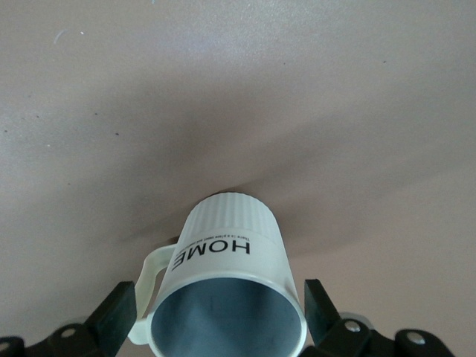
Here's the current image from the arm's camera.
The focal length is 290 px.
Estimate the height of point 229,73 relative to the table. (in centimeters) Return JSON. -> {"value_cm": 0.0}
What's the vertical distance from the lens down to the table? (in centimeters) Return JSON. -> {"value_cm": 20.7}
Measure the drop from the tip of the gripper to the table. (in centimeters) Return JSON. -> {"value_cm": 7.8}
